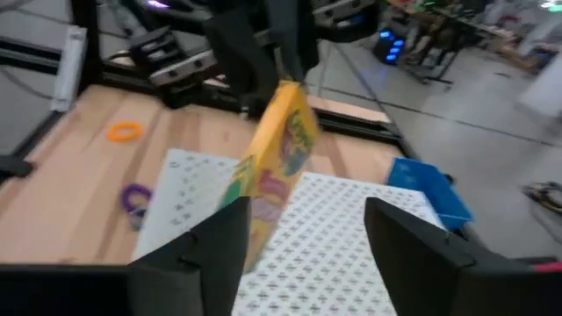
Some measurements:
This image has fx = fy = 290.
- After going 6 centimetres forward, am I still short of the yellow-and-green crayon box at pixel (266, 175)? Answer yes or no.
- No.
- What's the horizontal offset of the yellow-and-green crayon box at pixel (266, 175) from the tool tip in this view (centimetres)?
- Something like 1.7 centimetres left.
